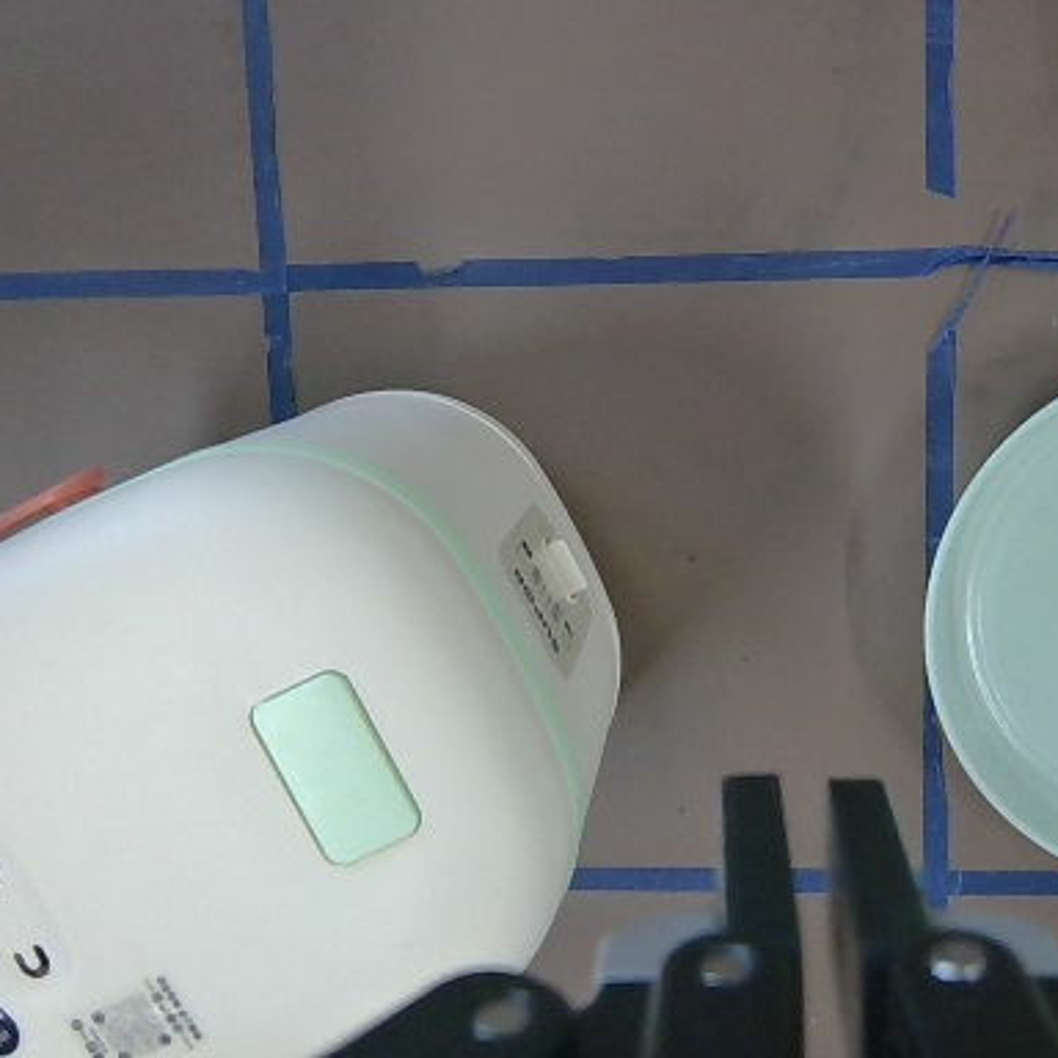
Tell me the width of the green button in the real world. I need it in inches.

1.0 inches.

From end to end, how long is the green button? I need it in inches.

1.8 inches.

